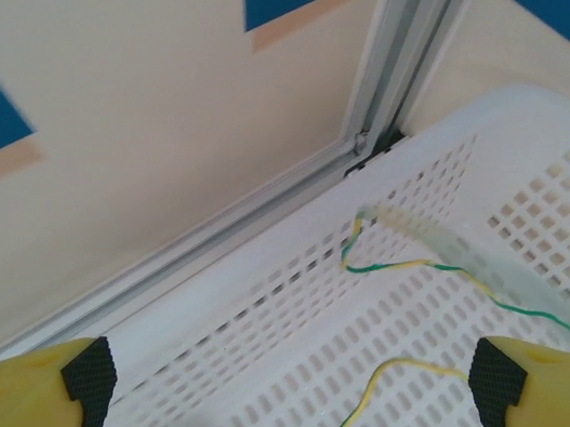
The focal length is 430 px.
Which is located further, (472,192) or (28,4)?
(472,192)

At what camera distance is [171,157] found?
0.236 m

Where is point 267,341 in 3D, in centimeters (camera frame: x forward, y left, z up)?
(24.2, 1.0, -7.2)

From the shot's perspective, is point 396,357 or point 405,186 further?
point 396,357

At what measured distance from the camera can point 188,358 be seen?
198 mm

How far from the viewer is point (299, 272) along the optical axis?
210mm

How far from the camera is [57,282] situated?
9.97 inches

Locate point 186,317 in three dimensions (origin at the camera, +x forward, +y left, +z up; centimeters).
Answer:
(17.4, 4.0, -4.2)

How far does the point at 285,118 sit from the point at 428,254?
13.2 cm

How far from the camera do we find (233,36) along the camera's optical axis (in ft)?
0.651

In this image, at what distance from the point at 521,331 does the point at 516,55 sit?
16.9cm

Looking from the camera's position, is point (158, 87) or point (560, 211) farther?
point (560, 211)

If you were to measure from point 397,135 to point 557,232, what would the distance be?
145 millimetres

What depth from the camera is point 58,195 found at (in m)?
0.204

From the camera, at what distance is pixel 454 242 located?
0.291 metres

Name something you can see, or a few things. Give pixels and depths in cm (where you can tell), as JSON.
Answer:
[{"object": "cables", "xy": [401, 266]}, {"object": "basket", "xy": [261, 315], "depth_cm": 21.6}]

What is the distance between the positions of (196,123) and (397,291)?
0.162 m

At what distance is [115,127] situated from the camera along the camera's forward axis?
19.5 cm
